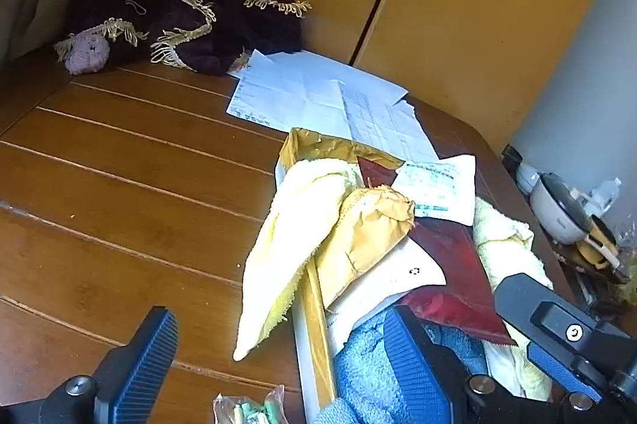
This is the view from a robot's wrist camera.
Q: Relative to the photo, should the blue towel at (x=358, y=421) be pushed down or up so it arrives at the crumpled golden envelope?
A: up
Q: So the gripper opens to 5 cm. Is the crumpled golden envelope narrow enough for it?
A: Yes.
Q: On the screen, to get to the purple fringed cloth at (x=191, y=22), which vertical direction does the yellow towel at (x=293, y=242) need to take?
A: up
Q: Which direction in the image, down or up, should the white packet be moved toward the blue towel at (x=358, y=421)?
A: down
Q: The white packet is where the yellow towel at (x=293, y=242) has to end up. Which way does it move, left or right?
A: right
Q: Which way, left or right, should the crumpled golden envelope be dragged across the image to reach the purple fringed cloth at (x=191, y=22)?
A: left
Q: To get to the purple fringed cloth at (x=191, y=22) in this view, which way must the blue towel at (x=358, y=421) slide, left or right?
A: left
